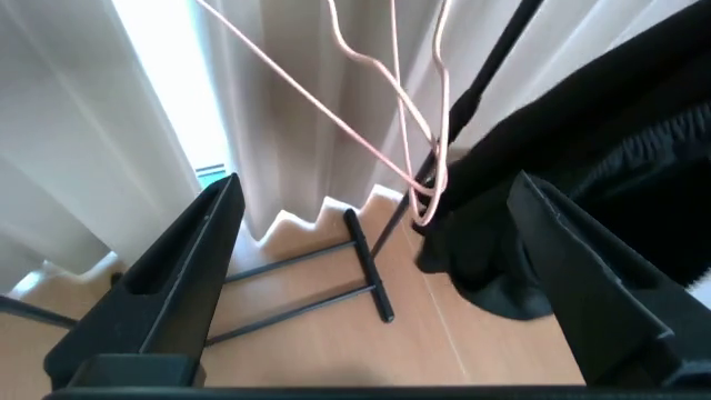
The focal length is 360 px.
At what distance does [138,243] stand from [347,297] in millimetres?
616

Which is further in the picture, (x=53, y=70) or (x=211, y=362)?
(x=211, y=362)

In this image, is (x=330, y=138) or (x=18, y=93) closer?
(x=18, y=93)

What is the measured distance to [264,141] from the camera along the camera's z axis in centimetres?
79.8

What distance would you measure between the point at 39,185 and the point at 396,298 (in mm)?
956

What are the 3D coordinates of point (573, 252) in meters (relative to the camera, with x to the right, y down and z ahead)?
(0.077, 0.018, 0.125)

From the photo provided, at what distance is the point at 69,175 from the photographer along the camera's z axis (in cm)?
63.0

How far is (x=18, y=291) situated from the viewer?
102.7 cm

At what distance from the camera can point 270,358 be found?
1048 mm

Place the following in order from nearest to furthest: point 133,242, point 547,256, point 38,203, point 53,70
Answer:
point 547,256, point 53,70, point 38,203, point 133,242

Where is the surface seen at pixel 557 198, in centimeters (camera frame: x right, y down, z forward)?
(8.3, -0.1, 14.6)

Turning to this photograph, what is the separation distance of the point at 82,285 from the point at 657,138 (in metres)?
1.33

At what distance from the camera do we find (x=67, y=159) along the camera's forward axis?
0.60 metres

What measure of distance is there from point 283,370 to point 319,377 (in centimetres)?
10.4

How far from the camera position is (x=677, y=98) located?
29.9 centimetres

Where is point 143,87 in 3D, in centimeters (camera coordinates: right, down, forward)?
(-30.4, -16.4, 52.2)

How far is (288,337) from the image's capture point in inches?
42.62

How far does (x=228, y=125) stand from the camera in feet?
2.08

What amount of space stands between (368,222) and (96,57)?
3.188ft

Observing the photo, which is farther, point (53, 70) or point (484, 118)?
point (484, 118)

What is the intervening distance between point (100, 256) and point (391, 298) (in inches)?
34.89

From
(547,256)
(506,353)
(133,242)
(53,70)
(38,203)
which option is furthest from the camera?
(506,353)

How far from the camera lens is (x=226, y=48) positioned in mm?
495
